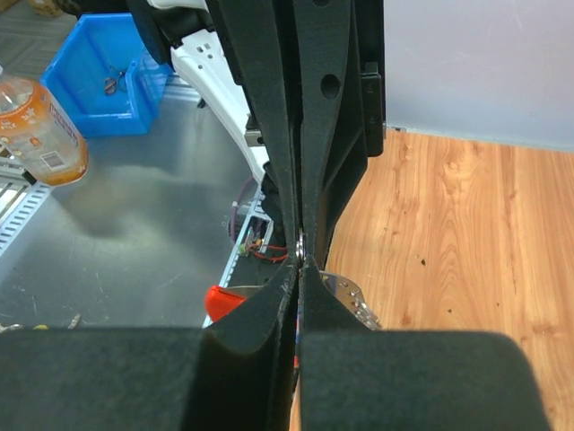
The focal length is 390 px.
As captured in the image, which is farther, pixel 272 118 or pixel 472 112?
pixel 472 112

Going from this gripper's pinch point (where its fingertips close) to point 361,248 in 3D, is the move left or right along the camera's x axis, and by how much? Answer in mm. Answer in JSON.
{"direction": "right", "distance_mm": 101}

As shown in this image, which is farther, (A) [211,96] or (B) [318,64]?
(A) [211,96]

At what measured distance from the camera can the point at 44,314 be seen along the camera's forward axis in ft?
1.737

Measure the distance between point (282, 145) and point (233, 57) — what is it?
5.2 centimetres

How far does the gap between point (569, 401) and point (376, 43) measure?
453mm

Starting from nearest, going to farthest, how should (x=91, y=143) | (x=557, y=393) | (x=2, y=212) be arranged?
1. (x=557, y=393)
2. (x=2, y=212)
3. (x=91, y=143)

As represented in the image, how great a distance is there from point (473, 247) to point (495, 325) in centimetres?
11.2

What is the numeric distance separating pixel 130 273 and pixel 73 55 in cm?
43.9

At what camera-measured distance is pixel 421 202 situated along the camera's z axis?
1.889 feet

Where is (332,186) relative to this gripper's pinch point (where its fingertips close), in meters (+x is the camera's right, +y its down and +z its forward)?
(0.017, -0.033, 0.037)

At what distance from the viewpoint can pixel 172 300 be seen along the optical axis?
1.711 ft

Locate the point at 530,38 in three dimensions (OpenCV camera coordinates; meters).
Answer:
(0.364, -0.265, 0.544)

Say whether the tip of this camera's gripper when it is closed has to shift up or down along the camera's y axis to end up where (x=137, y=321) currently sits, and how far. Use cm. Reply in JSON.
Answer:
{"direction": "down", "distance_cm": 11.7}

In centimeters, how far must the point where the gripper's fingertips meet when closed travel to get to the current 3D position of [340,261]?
39.1

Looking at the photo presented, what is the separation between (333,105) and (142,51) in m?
0.647

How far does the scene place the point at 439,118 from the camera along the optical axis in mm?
698

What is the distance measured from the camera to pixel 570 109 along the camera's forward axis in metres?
0.608

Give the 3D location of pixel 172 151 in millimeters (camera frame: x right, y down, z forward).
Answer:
(-199, -112, 691)

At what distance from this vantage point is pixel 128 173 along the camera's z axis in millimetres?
670

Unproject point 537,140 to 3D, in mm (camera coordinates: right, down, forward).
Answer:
(461, -138, 671)

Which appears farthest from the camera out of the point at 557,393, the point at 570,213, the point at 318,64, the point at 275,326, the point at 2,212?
the point at 2,212

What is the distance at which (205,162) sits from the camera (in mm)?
668

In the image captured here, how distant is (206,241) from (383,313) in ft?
0.883

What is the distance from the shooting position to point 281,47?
150 mm

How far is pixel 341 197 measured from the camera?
0.193 metres

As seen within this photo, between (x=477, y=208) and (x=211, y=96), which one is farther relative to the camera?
(x=477, y=208)
